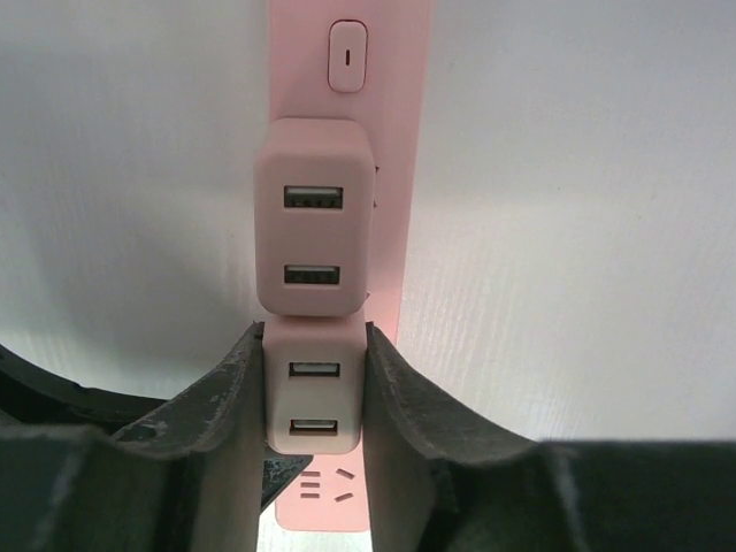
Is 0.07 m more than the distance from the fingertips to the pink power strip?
nope
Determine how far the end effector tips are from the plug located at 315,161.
~0.06 m
